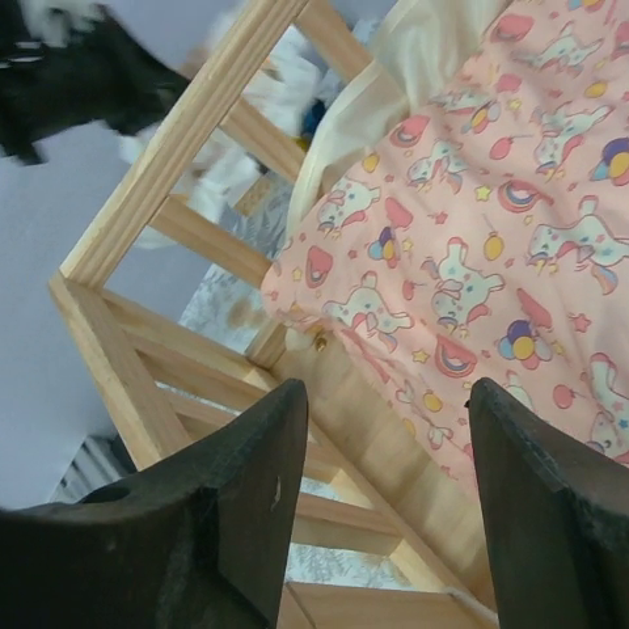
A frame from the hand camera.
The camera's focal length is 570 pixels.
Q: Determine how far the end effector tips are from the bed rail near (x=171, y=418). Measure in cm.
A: 18
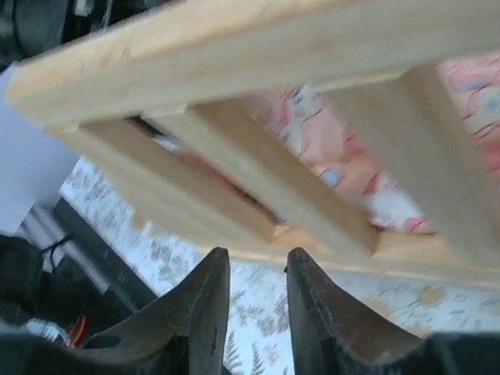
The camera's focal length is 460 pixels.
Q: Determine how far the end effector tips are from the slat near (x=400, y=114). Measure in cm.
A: 6
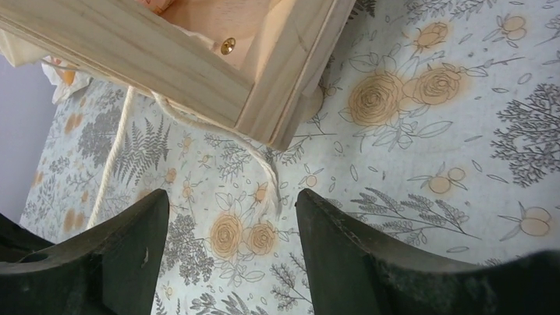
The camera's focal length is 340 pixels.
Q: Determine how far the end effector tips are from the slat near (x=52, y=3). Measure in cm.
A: 10
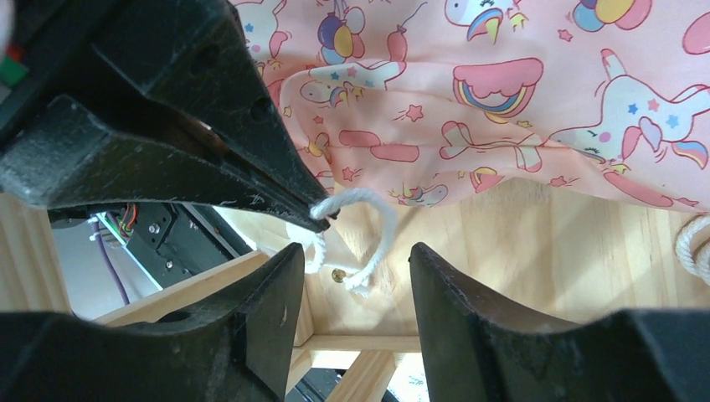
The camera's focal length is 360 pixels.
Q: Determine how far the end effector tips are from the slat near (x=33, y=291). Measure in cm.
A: 13
